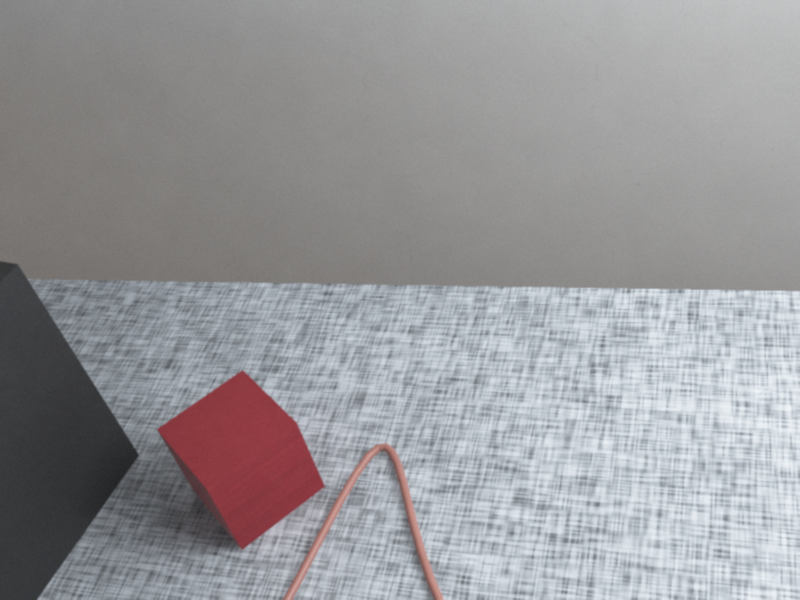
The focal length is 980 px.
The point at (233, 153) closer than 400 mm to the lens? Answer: Nope.
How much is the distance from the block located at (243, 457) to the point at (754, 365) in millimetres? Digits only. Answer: 217
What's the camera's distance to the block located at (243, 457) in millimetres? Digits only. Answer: 383
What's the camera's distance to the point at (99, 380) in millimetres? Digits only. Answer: 499
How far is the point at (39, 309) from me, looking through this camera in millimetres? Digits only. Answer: 388
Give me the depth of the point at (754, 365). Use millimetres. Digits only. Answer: 417
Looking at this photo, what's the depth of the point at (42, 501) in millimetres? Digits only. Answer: 403
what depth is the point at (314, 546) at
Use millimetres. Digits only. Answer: 394
